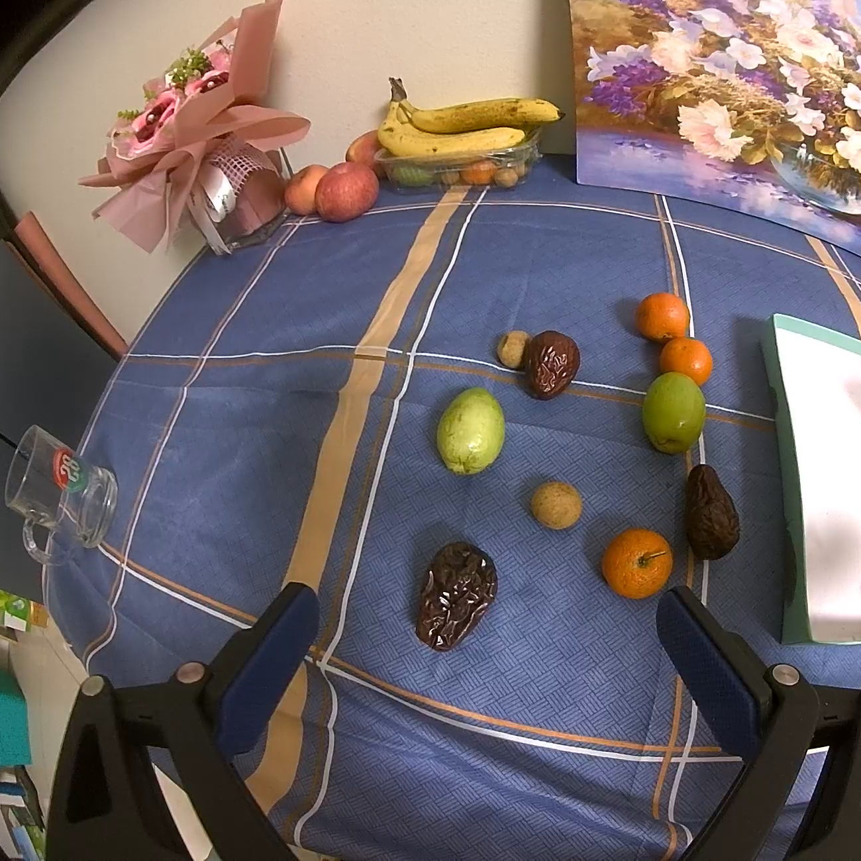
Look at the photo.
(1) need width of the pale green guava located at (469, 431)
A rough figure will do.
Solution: about 4 cm
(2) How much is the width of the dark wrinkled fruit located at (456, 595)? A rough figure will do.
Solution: about 3 cm
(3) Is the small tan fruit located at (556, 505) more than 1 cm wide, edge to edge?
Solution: yes
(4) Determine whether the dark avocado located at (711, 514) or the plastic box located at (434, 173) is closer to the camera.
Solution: the dark avocado
